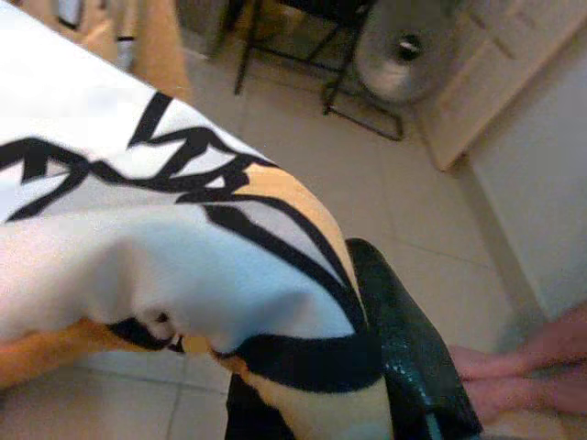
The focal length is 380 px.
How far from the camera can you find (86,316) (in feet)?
0.22

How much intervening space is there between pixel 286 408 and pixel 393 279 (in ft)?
0.10

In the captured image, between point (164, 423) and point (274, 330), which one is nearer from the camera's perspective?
point (274, 330)

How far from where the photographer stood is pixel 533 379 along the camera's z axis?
0.87m

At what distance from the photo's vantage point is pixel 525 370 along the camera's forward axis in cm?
87.1

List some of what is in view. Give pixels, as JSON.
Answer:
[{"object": "cloth", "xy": [183, 266]}, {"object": "fan", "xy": [403, 54]}]

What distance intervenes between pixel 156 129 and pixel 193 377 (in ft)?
2.17

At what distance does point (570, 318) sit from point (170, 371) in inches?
33.93

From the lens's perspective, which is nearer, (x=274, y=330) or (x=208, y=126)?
(x=274, y=330)

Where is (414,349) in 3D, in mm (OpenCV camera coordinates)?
(20, 21, 61)

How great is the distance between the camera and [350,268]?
6.5 centimetres

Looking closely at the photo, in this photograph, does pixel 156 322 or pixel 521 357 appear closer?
pixel 156 322

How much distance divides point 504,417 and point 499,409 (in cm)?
4.5

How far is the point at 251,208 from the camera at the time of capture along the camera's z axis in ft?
0.21

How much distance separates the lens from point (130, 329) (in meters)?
0.07

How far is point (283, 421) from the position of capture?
6.2 cm

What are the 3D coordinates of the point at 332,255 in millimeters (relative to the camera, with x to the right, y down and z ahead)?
(6, 6, 63)

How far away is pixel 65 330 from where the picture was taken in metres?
0.07
